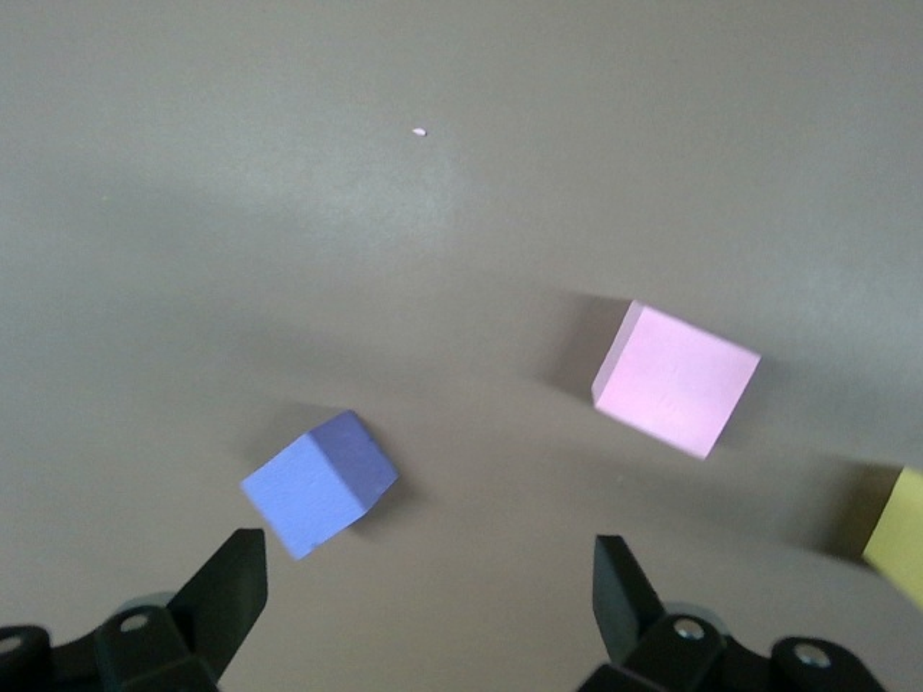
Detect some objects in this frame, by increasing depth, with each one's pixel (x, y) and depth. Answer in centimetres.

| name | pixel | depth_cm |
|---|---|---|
| pink cube | [677, 382] | 28.7 |
| blue cube | [333, 473] | 32.7 |

